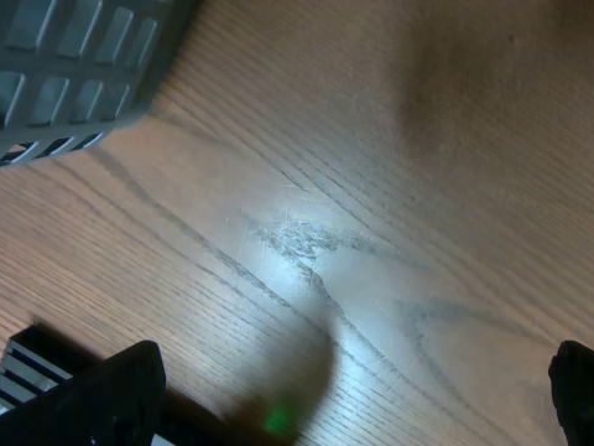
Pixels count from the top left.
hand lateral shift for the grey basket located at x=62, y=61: left by 11.5 cm
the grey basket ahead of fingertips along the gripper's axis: 9.9 cm
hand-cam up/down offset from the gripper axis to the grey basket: up by 6.1 cm
